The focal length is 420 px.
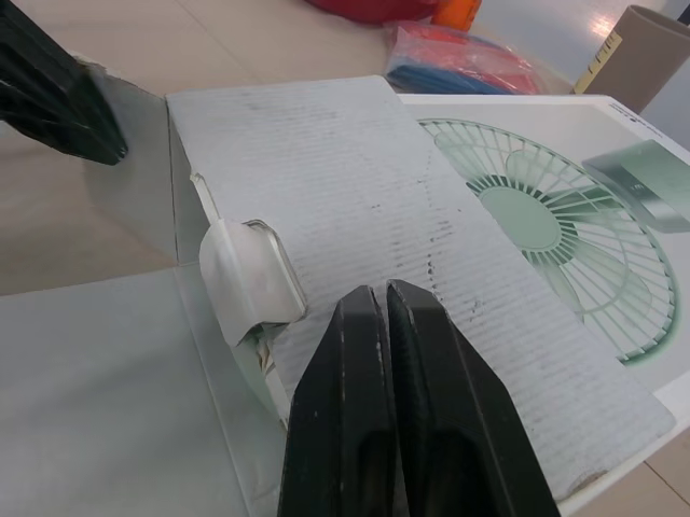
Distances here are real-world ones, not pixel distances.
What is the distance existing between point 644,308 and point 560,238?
0.101ft

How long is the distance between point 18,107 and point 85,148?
21mm

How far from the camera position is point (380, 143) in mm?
145

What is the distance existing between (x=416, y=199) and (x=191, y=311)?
0.11m

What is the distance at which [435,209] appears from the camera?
13.0 centimetres

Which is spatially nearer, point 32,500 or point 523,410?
point 523,410

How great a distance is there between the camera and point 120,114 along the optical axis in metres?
0.15

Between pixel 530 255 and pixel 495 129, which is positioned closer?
pixel 530 255

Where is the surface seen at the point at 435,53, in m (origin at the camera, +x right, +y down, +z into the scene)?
(0.082, -0.192, 0.388)

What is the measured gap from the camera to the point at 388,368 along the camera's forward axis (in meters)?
0.07

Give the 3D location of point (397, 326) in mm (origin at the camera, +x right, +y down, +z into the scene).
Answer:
(10, 13, 86)

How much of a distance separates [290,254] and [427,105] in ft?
0.33

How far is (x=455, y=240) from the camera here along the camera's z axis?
4.83 inches

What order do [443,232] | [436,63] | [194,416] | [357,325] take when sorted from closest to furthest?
[357,325]
[443,232]
[194,416]
[436,63]

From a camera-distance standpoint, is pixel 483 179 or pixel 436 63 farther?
pixel 436 63

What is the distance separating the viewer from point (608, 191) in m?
0.16

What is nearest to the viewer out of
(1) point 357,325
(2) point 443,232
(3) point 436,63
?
(1) point 357,325

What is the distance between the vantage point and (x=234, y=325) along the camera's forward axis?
100 mm

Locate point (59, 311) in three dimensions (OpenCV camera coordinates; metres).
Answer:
(-0.113, 0.020, 0.165)

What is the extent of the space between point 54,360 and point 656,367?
0.19 m

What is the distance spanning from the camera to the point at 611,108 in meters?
0.22

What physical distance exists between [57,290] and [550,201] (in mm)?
194

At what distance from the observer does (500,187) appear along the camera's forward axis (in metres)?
0.15
